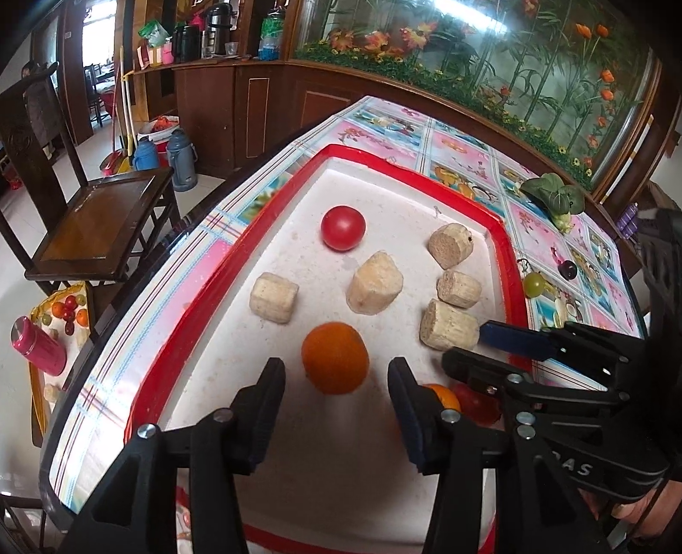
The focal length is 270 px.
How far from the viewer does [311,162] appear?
0.216m

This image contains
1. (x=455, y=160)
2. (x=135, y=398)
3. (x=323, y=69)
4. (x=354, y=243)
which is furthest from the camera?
(x=323, y=69)

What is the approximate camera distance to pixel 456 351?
129mm

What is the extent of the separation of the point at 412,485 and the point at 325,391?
0.237 ft

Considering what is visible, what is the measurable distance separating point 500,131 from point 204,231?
50.37 inches

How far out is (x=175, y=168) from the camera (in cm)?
115.9

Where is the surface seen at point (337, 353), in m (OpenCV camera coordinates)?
(-0.001, 0.034, 0.115)

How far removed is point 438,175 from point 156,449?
38.4 centimetres

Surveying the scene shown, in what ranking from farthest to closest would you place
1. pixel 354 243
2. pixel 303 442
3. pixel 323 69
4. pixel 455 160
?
pixel 323 69
pixel 455 160
pixel 354 243
pixel 303 442

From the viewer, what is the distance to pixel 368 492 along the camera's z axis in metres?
0.101

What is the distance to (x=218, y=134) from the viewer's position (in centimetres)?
117.2

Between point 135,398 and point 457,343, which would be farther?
point 457,343

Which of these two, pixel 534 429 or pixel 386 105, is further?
pixel 386 105

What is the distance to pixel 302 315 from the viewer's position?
0.512 feet

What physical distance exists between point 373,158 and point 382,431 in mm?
232

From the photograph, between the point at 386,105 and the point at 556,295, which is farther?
the point at 386,105

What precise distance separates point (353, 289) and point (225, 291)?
74 mm

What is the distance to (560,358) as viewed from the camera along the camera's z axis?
122 mm

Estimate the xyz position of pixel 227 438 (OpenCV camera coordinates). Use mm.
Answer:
(-33, 47, 63)

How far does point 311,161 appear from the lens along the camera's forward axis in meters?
0.215

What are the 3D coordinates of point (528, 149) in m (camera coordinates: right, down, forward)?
(0.872, -0.613, 0.916)

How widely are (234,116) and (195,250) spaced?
1298mm

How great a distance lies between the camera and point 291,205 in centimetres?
20.4
